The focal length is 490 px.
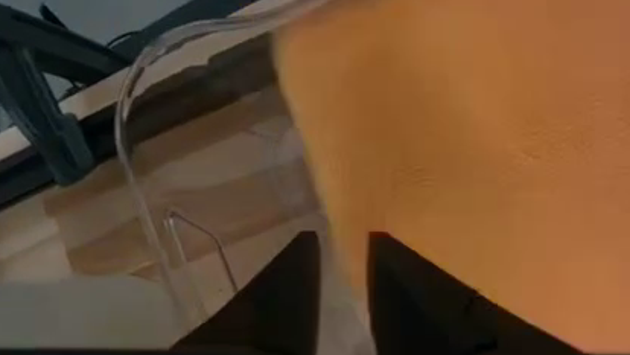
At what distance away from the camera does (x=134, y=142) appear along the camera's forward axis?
0.260m

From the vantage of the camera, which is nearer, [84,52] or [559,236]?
[559,236]

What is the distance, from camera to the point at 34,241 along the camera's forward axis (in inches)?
10.73

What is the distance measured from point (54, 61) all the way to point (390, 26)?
0.178 m

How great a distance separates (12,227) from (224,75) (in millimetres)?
153

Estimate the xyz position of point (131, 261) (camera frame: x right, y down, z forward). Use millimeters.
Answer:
(-99, 45, 263)

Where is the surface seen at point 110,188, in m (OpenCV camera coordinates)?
(-0.111, 0.006, 0.263)

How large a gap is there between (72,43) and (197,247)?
0.133 meters

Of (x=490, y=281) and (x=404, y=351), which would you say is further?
(x=490, y=281)

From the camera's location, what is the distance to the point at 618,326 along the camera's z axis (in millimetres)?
209

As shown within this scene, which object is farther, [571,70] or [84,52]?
[84,52]

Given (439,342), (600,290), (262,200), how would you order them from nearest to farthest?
(439,342) → (600,290) → (262,200)

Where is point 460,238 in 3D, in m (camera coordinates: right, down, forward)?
(0.066, 0.028, 0.224)

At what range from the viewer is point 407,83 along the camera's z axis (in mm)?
231

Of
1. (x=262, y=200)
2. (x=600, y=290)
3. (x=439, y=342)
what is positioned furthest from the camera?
(x=262, y=200)

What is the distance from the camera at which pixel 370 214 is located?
232 mm

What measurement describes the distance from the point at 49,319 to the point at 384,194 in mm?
147

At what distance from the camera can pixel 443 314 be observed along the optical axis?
0.226 ft

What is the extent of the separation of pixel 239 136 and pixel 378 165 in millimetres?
71

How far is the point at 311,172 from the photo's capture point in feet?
0.789

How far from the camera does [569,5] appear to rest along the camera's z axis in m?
0.218

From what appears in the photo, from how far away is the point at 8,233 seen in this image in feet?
0.906

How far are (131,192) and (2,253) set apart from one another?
8.9 centimetres
